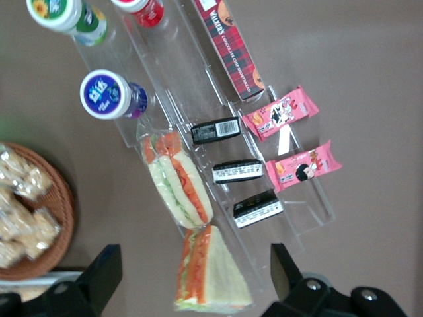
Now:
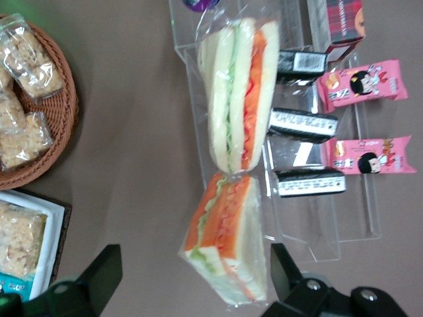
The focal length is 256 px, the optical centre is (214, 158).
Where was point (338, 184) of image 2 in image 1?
[276, 208]
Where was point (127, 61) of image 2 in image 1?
[95, 143]
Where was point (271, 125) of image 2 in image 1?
[216, 181]
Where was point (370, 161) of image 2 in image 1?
[304, 170]
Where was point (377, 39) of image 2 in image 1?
[285, 64]
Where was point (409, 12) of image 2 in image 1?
[303, 37]
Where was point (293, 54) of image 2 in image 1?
[213, 125]
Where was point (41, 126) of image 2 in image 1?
[47, 218]
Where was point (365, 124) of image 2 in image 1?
[298, 134]
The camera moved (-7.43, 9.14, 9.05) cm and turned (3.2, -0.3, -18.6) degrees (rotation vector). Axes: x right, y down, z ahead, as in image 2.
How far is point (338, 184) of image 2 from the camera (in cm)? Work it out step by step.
Match in image 1: (276, 208)
Lens distortion: small
Without the rotation = (276, 208) rotated by (-3.2, 0.3, 18.6) degrees = (256, 241)
Parallax in x = 256 - 338 = -82 px
Pixels from centre = 256 - 214 = 42 px
Depth = (focal length * move right - pixels from centre * move ahead) / parallax = (256 * (-7.43) - 42 * 9.05) / (-82) = (-1902.08 - 380.1) / (-82) = -2282.18 / (-82) = 27.8 cm
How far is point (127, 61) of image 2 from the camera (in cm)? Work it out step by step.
Match in image 1: (95, 143)
Lens distortion: small
Without the rotation = (95, 143) rotated by (-3.2, 0.3, 18.6) degrees = (106, 120)
Parallax in y = 120 - 61 = 59 px
Pixels from centre = 120 - 158 = -38 px
Depth = (focal length * move down - pixels from centre * move ahead) / parallax = (256 * 9.14 - (-38) * 9.05) / 59 = (2339.84 - (-343.9)) / 59 = 2683.74 / 59 = 45.5 cm
